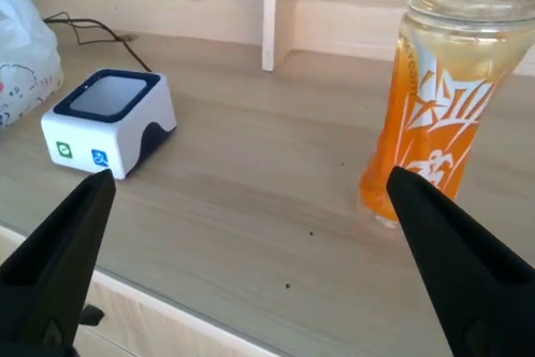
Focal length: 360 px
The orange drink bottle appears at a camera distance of 8.0 inches.
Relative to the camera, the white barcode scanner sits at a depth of 12.5 inches.
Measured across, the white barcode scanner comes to 5.4 inches.
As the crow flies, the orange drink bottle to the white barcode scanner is 10.3 inches.
